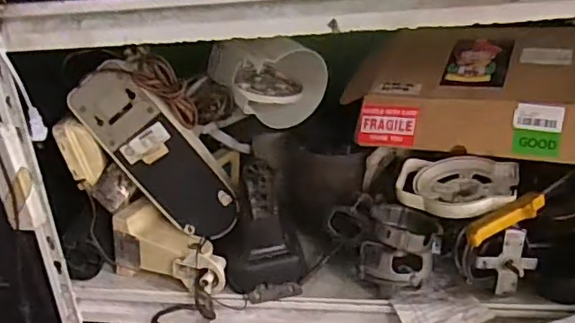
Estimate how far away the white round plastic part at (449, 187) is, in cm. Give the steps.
Edge pixels: (395, 183), (518, 183)
Actual size ≈ 16.1 cm
Size in pixels = 518 - 395 = 123 px
Focal length ≈ 570 px
Depth = focal length × actual size / size in pixels = 570 × 16.1 / 123 = 74.6 cm
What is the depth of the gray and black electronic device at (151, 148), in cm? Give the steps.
Edge pixels: (87, 74), (229, 232)
Actual size ≈ 27.8 cm
Size in pixels = √((229 - 87)² + (232 - 74)²) = 212 px
Depth = focal length × actual size / size in pixels = 570 × 27.8 / 212 = 74.7 cm
